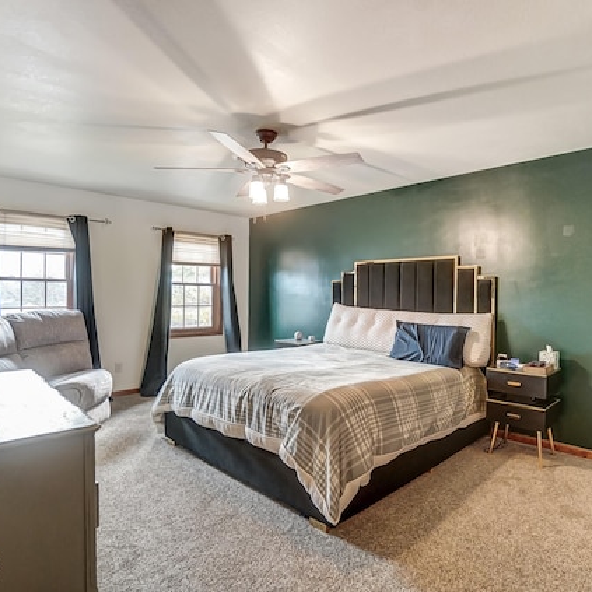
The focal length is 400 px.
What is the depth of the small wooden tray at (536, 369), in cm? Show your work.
Endpoints: (520, 367), (556, 370)
Real span ≈ 28.9 cm
Span in pixels = √((556 − 520)² + (370 − 367)²) = 36 px
Depth = focal length × real span ÷ span in pixels = 400 × 28.9 ÷ 36 = 321.1 cm
